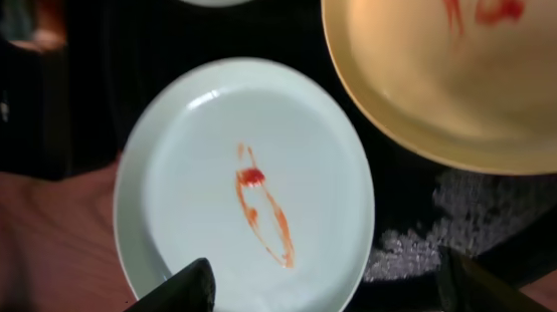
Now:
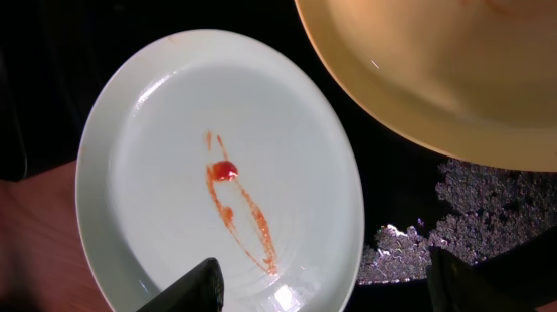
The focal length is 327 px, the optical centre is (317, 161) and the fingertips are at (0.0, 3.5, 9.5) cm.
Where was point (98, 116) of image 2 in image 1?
[144, 125]
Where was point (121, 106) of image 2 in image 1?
[164, 118]
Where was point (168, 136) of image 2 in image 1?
[203, 146]
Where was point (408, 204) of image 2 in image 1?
[408, 210]
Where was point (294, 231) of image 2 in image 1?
[311, 230]
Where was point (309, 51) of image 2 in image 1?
[332, 81]
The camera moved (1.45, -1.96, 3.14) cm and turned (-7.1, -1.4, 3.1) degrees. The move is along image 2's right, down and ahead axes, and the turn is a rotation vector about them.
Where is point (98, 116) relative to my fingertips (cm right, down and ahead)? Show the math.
In image 1: (144, 125)
Lens distortion: small
Without the rotation = (144, 125) rotated by (7.1, 1.4, -3.1) degrees = (148, 93)
Disparity in x = 148 - 98 = 50 px
Pixels from centre = 148 - 317 = -169 px
Depth = (focal length · move right - pixels from centre · move ahead) / disparity = (327 · 1.45 - (-169) · 3.14) / 50 = (474.15 - (-530.66)) / 50 = 1004.81 / 50 = 20.1 cm
Right of the camera ≈ -13.7 cm
Down from the camera ≈ -2.7 cm
Offset = (right, down, depth) - fingertips = (-13.7, -2.7, 20.1) - (0.0, 3.5, 9.5) = (-13.7, -6.2, 10.6) cm
Between the fingers? no
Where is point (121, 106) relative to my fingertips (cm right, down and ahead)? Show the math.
In image 1: (164, 118)
Lens distortion: small
Without the rotation = (164, 118) rotated by (7.1, 1.4, -3.1) degrees = (167, 85)
Disparity in x = 167 - 121 = 46 px
Pixels from centre = 167 - 317 = -150 px
Depth = (focal length · move right - pixels from centre · move ahead) / disparity = (327 · 1.45 - (-150) · 3.14) / 46 = (474.15 - (-471)) / 46 = 945.15 / 46 = 20.5 cm
Right of the camera = (x - centre x) · depth / focal length = (121 - 317) · 20.5 / 327 = -12.3 cm
Down from the camera = (y - centre y) · depth / focal length = (106 - 161) · 20.5 / 327 = -3.4 cm
Offset = (right, down, depth) - fingertips = (-12.3, -3.4, 20.5) - (0.0, 3.5, 9.5) = (-12.3, -6.9, 11.0) cm
Between the fingers? no
